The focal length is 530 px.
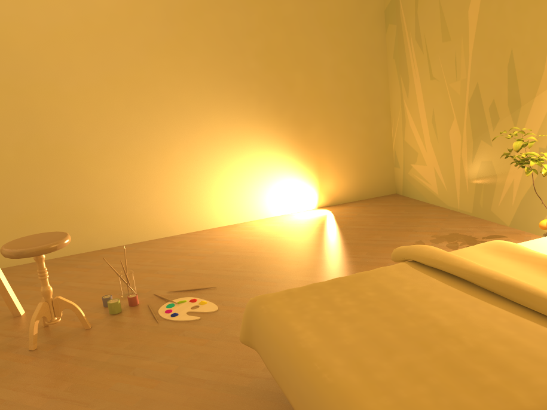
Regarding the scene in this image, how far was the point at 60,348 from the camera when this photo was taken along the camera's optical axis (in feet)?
9.21

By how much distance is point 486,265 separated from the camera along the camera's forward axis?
2129 millimetres

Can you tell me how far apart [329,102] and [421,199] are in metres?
1.28

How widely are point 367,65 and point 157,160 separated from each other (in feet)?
7.23

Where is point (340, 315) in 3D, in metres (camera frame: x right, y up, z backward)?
(0.23, -0.38, -1.83)

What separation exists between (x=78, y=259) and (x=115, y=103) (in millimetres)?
1331

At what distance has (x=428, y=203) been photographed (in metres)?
4.90

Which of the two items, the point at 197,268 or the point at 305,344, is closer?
the point at 305,344

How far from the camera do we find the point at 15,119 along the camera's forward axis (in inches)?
167

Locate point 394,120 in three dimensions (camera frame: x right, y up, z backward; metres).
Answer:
(1.20, 0.84, -5.24)

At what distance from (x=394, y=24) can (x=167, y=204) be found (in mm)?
2684

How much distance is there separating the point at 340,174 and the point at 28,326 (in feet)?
10.2

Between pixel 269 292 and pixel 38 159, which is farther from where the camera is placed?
pixel 38 159

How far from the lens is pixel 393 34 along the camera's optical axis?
16.4 ft

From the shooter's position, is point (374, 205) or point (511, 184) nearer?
point (511, 184)

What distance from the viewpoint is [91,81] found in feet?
14.3

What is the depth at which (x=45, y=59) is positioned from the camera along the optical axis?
4231mm

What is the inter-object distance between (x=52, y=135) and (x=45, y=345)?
2.06m

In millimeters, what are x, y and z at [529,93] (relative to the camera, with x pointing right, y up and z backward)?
(1729, 752, -3537)

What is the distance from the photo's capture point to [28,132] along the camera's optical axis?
14.1ft

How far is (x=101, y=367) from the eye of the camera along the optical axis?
2.56m

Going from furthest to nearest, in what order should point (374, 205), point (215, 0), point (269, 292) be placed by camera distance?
1. point (374, 205)
2. point (215, 0)
3. point (269, 292)

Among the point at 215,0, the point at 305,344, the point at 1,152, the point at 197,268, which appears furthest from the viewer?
the point at 215,0
